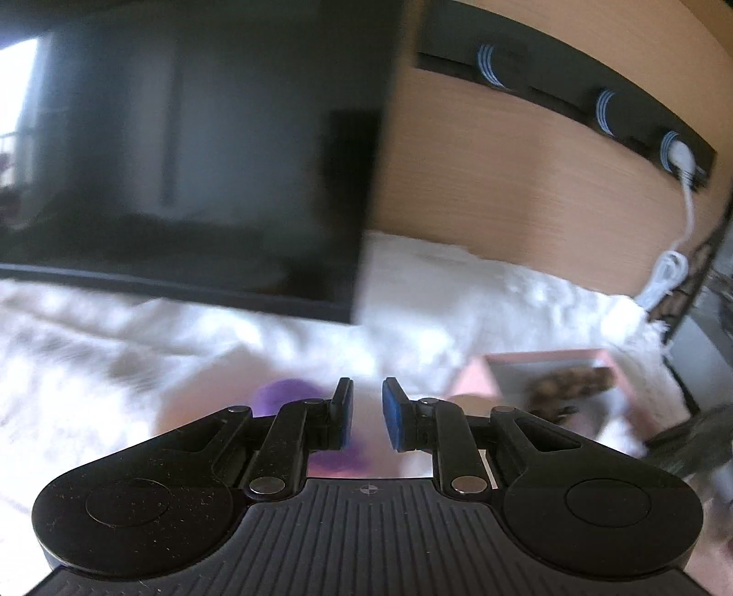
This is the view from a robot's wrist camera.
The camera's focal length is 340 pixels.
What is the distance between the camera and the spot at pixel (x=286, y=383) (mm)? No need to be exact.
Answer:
283 millimeters
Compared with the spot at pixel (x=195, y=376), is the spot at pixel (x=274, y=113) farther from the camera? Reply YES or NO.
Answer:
NO
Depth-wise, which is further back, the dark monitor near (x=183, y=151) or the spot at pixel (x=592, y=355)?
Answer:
The spot at pixel (x=592, y=355)
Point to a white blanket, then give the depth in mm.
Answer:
(x=458, y=284), 346 millimeters
